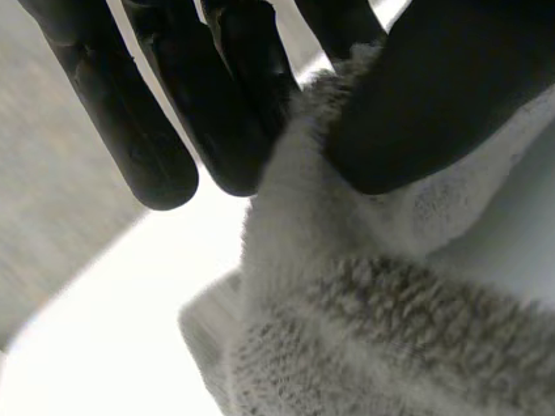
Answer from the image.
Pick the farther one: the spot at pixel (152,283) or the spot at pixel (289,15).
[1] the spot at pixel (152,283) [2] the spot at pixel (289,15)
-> 2
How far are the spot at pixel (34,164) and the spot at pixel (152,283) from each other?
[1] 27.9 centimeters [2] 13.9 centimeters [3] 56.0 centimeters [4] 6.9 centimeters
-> 1
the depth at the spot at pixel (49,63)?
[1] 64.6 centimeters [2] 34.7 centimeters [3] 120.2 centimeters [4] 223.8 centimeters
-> 1
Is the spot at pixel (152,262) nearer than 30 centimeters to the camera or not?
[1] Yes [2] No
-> 2
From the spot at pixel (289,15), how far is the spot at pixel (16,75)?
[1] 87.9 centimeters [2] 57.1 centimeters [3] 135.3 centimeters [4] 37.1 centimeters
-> 4
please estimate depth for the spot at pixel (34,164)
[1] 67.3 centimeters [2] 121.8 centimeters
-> 1
